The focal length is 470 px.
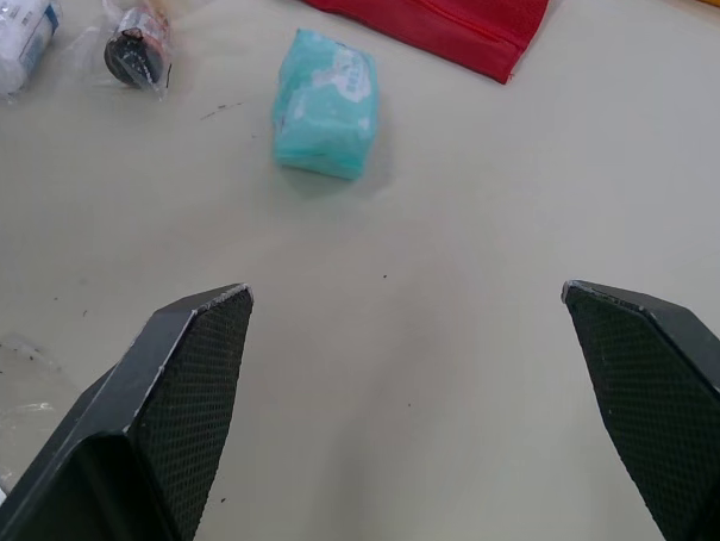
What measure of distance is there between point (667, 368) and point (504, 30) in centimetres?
31.8

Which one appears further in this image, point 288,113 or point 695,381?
point 288,113

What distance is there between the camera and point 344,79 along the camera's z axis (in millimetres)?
222

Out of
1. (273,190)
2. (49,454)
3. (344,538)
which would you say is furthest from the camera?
(273,190)

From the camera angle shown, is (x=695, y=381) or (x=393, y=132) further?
(x=393, y=132)

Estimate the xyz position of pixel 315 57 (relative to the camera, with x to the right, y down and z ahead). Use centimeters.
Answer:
(-2.2, -10.5, 23.1)

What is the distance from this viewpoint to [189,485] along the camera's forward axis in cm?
6.8

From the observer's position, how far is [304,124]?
202 millimetres

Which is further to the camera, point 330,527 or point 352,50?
point 352,50

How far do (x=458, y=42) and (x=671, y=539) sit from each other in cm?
30.0

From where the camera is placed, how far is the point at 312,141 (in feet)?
0.671

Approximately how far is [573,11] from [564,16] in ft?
0.048

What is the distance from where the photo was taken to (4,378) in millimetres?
140

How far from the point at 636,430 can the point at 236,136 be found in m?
0.200

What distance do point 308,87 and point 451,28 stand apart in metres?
0.148

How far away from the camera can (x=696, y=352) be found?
0.213 ft

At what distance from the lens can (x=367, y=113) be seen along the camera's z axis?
21.3 centimetres

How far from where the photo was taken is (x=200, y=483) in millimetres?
71

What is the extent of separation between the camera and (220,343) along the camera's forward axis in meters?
0.083

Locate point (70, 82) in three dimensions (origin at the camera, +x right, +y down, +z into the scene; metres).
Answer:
(-0.143, -0.092, 0.228)

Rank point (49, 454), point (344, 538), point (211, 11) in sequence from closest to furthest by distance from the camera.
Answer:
1. point (49, 454)
2. point (344, 538)
3. point (211, 11)

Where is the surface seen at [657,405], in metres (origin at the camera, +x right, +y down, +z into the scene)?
(0.045, 0.021, 0.070)
